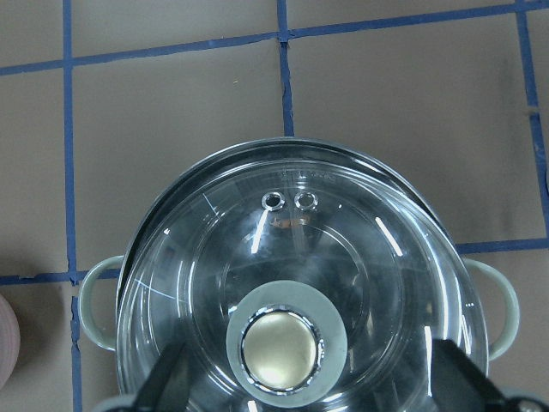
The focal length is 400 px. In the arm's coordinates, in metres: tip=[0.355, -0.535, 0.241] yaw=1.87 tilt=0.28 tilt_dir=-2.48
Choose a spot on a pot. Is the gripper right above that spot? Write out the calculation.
Pot: pixel (275, 319)
Spot straight below the gripper: (309, 331)
Offset right in the picture ≈ -0.017 m
Offset up in the picture ≈ 0.006 m
Picture right, in the arm's axes = (cos(yaw), sin(yaw)) = (cos(1.87), sin(1.87)) = (-0.295, 0.956)
Picture up, in the arm's axes = (-sin(yaw), cos(yaw)) = (-0.956, -0.295)
Move = offset right * picture right + offset up * picture up = -0.017 * (-0.295, 0.956) + 0.006 * (-0.956, -0.295) = (-0.001, -0.018) m
Goal = tip + move = (0.355, -0.535) + (-0.001, -0.018) = (0.354, -0.553) m
Length of the move = sqrt((-0.001)^2 + (-0.018)^2) = 0.018 m
Lined up (within 0.02 m)? 0.018 < 0.02, so yes
